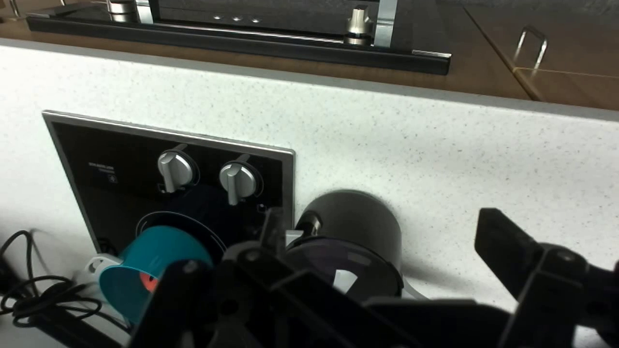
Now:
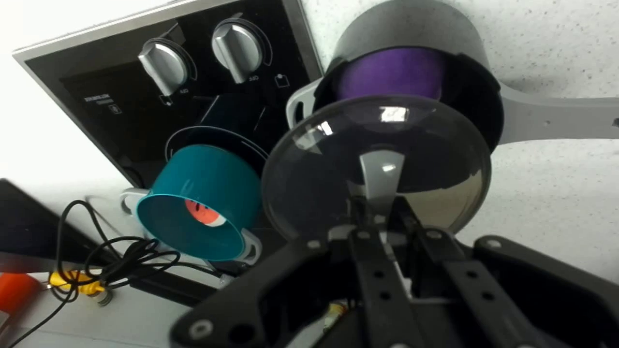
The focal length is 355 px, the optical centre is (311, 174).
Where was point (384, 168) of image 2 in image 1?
hidden
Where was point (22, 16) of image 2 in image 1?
[71, 94]
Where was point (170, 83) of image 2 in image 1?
[175, 182]
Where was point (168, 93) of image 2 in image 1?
[171, 189]
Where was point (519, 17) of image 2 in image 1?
[425, 227]
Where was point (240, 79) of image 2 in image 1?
[233, 201]
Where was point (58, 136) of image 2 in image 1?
[40, 177]
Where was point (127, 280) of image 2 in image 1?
[34, 319]
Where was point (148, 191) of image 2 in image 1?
[120, 260]
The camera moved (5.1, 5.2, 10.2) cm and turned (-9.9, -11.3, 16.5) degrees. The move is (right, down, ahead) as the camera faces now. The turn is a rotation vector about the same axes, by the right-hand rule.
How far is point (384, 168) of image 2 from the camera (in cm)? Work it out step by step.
Same point in image 1: hidden, so can't triangulate
Estimated depth ≈ 15.3 cm
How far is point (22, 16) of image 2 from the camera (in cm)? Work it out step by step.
Same point in image 1: (71, 94)
Lens distortion: small
Corrected for the turn = (71, 94) rotated by (9.9, 11.3, -16.5) degrees = (135, 98)
Shift in x = 135 − 22 = 113 px
Pixels from centre = 135 − 311 = -176 px
Depth = (focal length × move right − pixels from centre × move ahead) / shift = (355 × 5.1 − (-176) × 10.2) / 113 = (1810.5 − (-1795.2)) / 113 = 3605.7 / 113 = 31.9 cm
